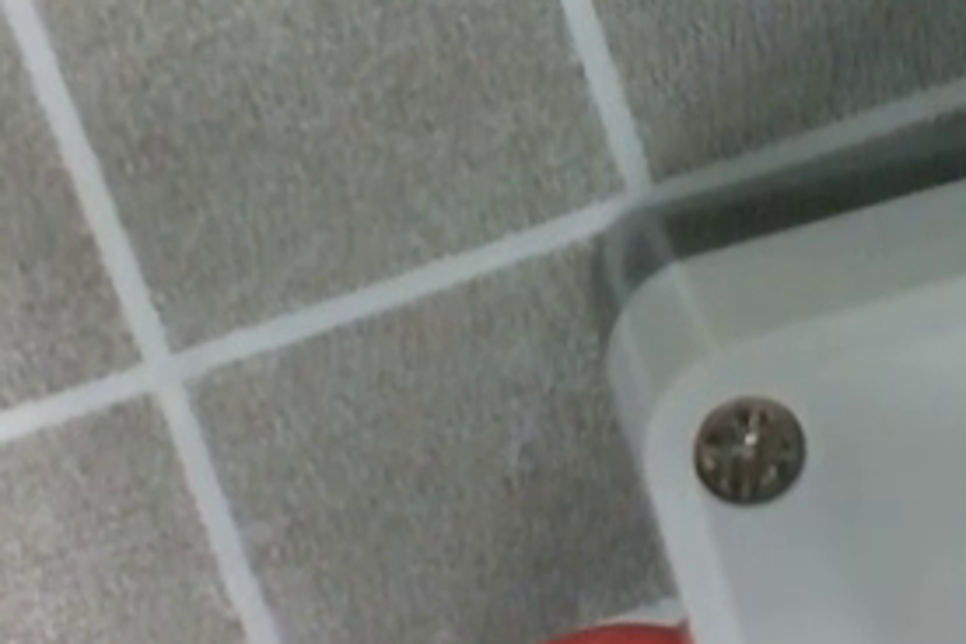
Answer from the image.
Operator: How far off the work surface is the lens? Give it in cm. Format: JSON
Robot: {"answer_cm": 19.2}
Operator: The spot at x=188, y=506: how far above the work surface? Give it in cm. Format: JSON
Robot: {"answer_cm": 0.0}
